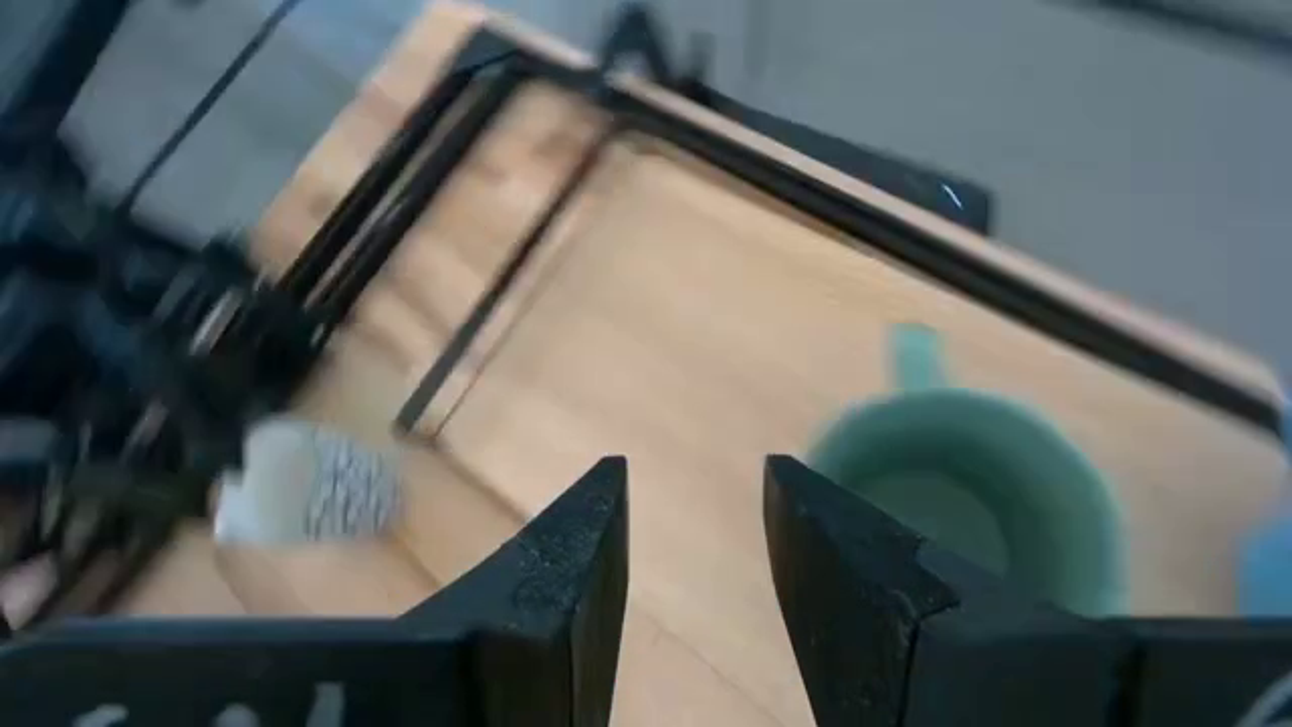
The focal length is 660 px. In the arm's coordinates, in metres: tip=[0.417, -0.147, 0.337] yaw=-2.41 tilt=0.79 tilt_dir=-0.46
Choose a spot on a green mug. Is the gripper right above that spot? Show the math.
Green mug: at (974, 497)
Going straight down, the gripper lands at: (823, 562)
Gap right in the image ≈ 0.062 m
Gap up in the image ≈ 0.023 m
Image right, in the arm's axes = (cos(yaw), sin(yaw)) = (cos(-2.41), sin(-2.41)) = (-0.744, -0.668)
Image up, in the arm's axes = (-sin(yaw), cos(yaw)) = (0.668, -0.744)
Move = gap right × image right + gap up × image up = 0.062 × (-0.744, -0.668) + 0.023 × (0.668, -0.744) = (-0.031, -0.059) m
New position = tip + move = (0.417, -0.147) + (-0.031, -0.059) = (0.386, -0.206) m
Length of the move = √((-0.031)² + (-0.059)²) = 0.067 m
Lined up (within 0.02 m)? 0.067 ≥ 0.02, so no
